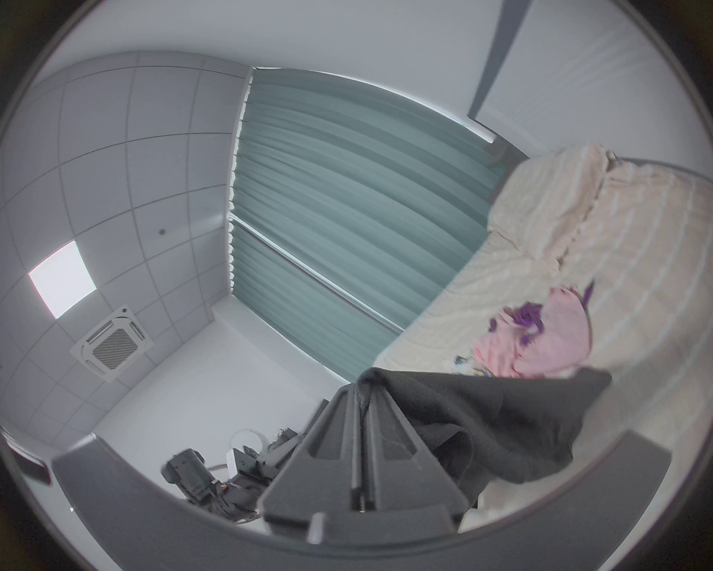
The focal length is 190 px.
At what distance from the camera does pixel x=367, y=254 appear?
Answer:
around 175.5 cm
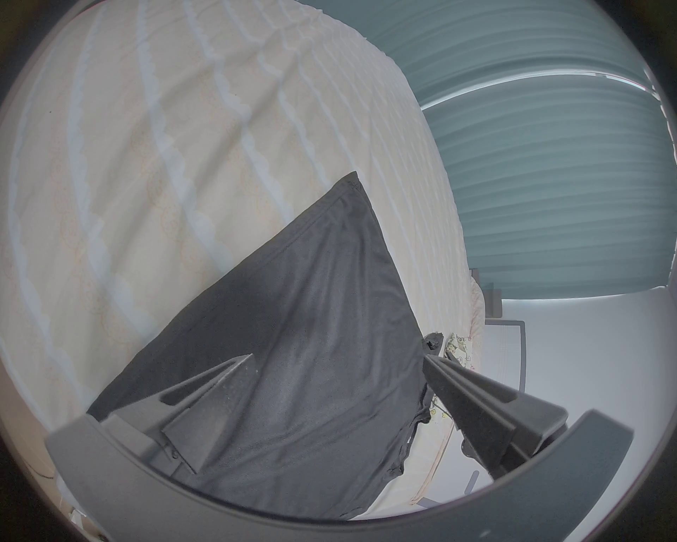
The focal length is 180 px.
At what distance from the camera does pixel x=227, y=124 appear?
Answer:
around 12.3 cm
